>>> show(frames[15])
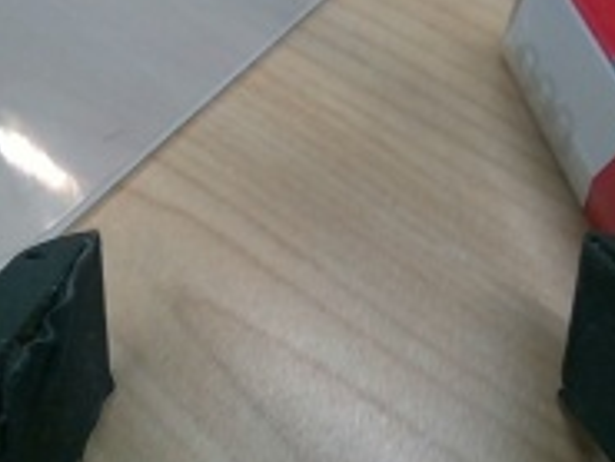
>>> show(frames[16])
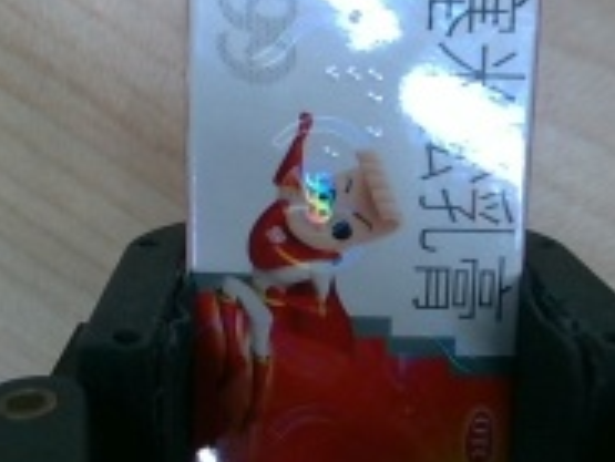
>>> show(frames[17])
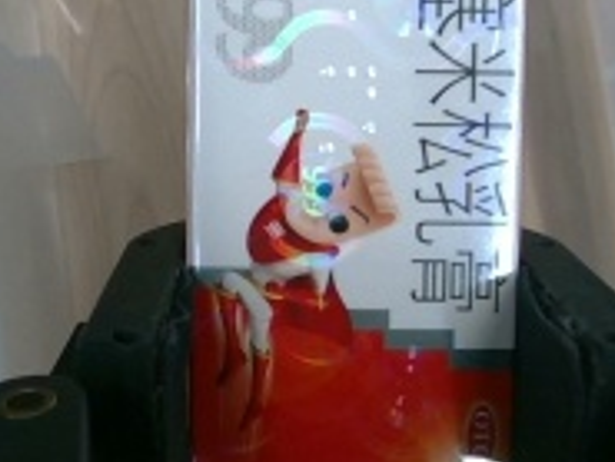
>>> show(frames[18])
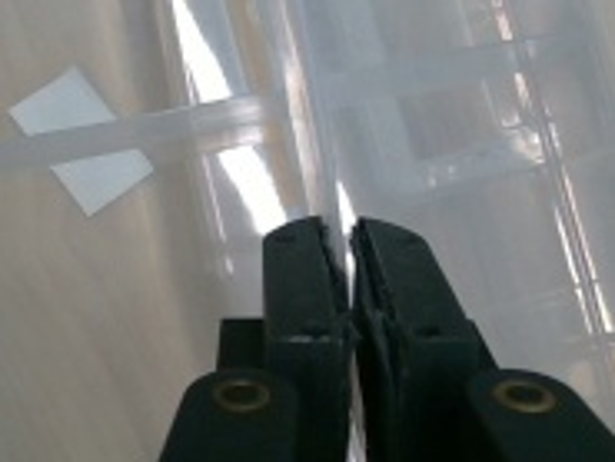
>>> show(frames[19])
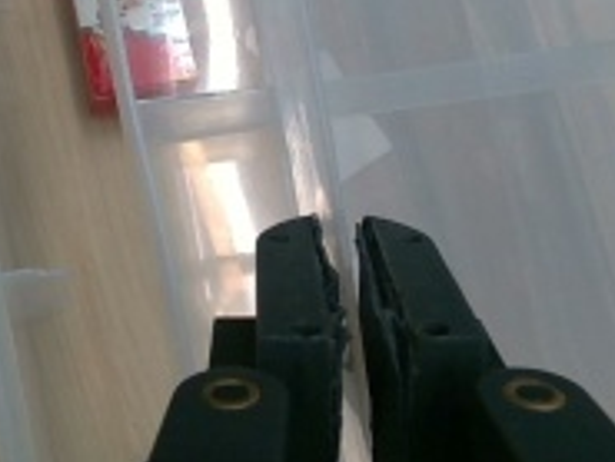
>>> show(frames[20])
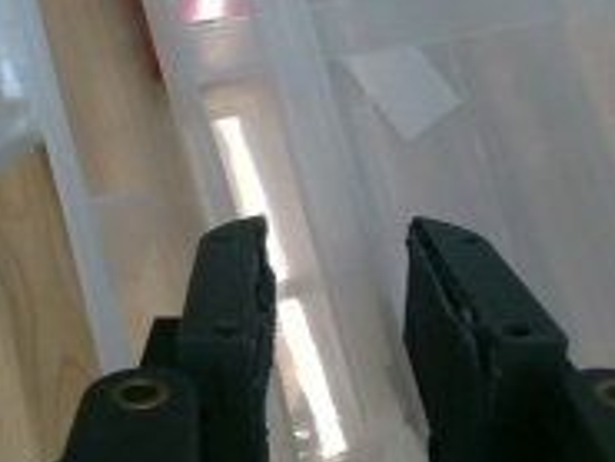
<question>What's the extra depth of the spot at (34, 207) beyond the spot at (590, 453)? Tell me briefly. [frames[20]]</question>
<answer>It's 18.2 centimeters farther away.</answer>
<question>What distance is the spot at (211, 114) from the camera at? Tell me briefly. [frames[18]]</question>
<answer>Maybe 29.5 centimeters.</answer>
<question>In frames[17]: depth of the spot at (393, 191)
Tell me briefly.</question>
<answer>9.0 centimeters or so.</answer>
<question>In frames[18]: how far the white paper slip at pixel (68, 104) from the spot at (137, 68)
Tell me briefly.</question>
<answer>About 3.2 centimeters apart.</answer>
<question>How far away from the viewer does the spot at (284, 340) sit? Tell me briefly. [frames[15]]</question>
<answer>Roughly 10.8 centimeters.</answer>
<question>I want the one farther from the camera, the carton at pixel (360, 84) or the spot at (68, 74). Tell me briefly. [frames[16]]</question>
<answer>The spot at (68, 74) is the farther one.</answer>
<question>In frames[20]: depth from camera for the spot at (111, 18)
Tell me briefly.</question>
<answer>Depth: 27.7 centimeters.</answer>
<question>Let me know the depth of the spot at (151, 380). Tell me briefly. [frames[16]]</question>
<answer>It's 7.2 centimeters away.</answer>
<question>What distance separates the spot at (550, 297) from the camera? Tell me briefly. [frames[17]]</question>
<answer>About 8.6 centimeters.</answer>
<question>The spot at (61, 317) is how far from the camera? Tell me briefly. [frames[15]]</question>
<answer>The depth is 7.5 centimeters.</answer>
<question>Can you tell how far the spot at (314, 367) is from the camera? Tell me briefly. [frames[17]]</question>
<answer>Estimated at 9.1 centimeters.</answer>
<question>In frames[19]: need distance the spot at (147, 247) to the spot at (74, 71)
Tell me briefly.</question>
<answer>They're about 7.6 centimeters apart.</answer>
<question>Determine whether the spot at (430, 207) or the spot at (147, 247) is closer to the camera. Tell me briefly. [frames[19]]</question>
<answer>It looks like the spot at (430, 207) is nearer.</answer>
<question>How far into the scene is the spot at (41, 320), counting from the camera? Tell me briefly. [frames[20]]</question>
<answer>That's 24.3 centimeters.</answer>
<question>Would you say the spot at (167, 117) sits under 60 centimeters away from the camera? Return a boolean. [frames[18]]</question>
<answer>True</answer>
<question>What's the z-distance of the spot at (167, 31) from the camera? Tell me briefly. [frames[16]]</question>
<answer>The depth is 10.4 centimeters.</answer>
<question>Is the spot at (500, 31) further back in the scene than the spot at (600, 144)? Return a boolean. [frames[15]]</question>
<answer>True</answer>
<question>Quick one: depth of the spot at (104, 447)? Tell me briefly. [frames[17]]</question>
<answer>That's 7.5 centimeters.</answer>
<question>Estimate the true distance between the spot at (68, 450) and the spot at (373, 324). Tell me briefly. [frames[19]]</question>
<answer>19.7 centimeters or so.</answer>
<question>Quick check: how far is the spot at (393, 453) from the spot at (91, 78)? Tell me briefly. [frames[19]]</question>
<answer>Somewhere around 23.2 centimeters.</answer>
